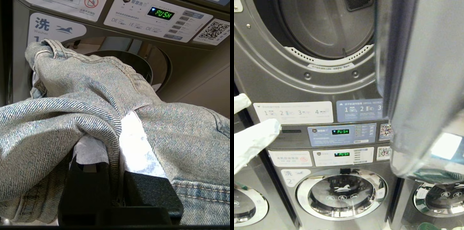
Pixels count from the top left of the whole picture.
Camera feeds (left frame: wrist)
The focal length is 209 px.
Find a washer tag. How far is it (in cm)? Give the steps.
Location: (57, 29)
Edges: (28, 29), (81, 24)
Size in the image = sqrt((81 - 28)^2 + (29 - 24)^2) = 53 px
Physical size: about 14.5 cm
Distance = focal length * physical size / size in the image = 209 * 14.5 / 53 = 57.2 cm
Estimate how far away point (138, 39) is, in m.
0.610
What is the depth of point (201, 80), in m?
0.877
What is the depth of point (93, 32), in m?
0.576
